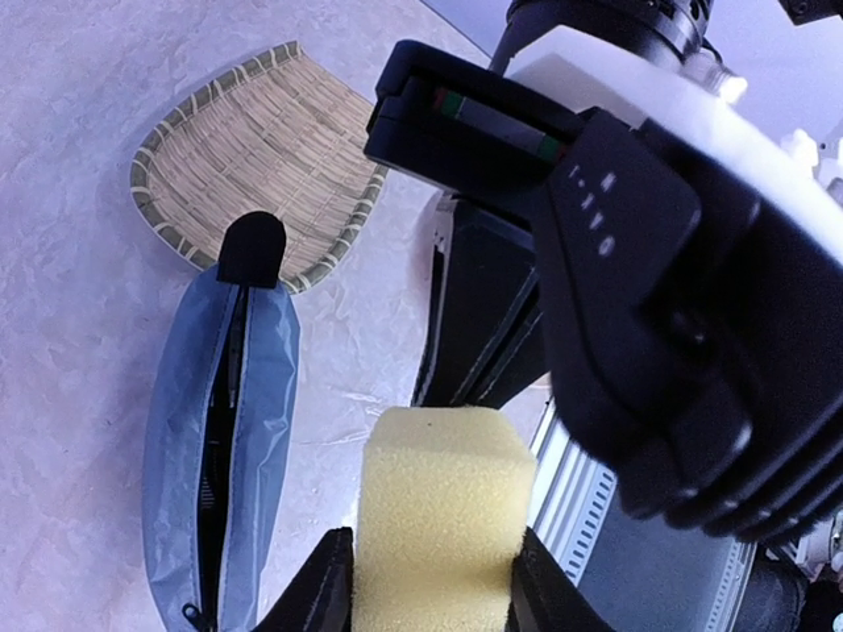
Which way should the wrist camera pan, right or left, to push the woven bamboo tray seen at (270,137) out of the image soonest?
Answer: right
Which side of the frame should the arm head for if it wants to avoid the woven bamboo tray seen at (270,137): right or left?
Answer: right
